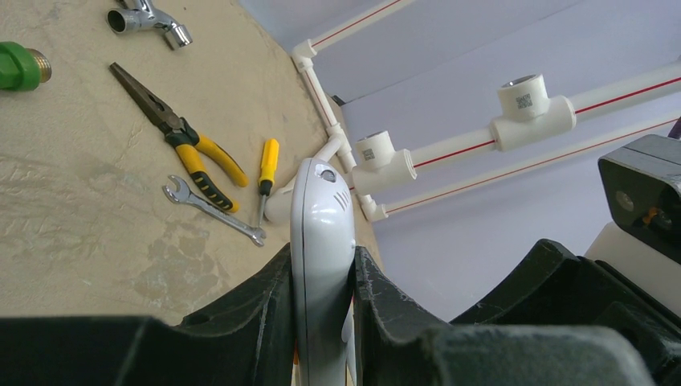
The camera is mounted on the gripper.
Is the point at <246, 311> farther from the camera than the point at <220, 164>, or is it the other way around? Answer: The point at <220, 164>.
So how far away from us is the point at <479, 94> in this picture? Answer: 84.1 cm.
How far is the point at <614, 185> from me, looking through this camera? Answer: 14.5 cm.
Give me the range from the camera to the point at <109, 18>. Answer: 29.0 cm.
Estimate the camera's range to the point at <570, 129>. Answer: 29.9 cm.
Estimate how far from the lens the point at <246, 352> is. Answer: 6.0 cm.
Q: distance between the point at <614, 185> and the point at <109, 18>? Answer: 37.7 cm.
